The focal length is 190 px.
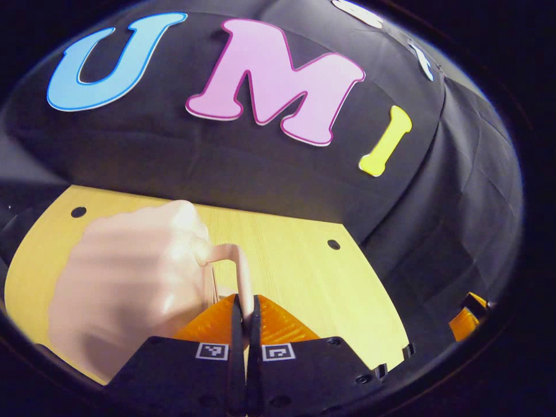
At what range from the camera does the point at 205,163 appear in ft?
1.380

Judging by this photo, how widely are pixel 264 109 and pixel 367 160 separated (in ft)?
1.181

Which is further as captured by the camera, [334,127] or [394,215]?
[394,215]

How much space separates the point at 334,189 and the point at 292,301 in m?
0.400

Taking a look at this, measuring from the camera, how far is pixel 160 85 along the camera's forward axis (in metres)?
0.229

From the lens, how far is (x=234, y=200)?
55.2 cm

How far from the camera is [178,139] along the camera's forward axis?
1.126 ft

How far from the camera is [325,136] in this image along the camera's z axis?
1.442ft

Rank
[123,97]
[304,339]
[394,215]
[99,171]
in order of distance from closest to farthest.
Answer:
[304,339], [123,97], [99,171], [394,215]

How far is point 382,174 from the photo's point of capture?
0.594 m

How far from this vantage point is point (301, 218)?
691 mm

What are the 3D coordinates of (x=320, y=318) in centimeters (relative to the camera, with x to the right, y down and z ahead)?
(11.9, 30.6, 37.7)

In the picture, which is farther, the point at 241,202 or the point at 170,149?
the point at 241,202

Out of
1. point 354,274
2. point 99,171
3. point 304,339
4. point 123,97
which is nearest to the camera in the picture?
point 304,339

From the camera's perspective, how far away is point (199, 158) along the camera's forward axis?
15.88 inches

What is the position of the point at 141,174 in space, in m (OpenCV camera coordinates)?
(-0.351, -0.108, 0.381)

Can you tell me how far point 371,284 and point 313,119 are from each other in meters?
0.618

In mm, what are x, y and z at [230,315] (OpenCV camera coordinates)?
(-28, 78, 97)

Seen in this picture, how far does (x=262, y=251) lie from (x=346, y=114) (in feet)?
1.589

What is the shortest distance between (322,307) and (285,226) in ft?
1.103

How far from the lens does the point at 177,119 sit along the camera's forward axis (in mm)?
305

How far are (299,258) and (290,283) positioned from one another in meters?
0.108

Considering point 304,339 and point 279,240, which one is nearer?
point 304,339
